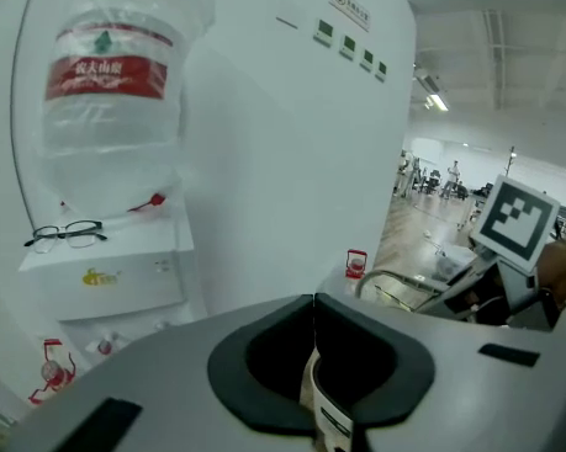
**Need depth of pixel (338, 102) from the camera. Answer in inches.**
23.2 inches, roughly.

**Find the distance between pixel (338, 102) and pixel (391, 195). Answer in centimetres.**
Best guess: 73.6 centimetres.

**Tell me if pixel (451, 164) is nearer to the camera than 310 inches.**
yes

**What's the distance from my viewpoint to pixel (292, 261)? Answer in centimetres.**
79.0 centimetres.

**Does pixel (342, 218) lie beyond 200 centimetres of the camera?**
no

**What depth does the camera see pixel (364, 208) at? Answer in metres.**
Around 0.936 metres.

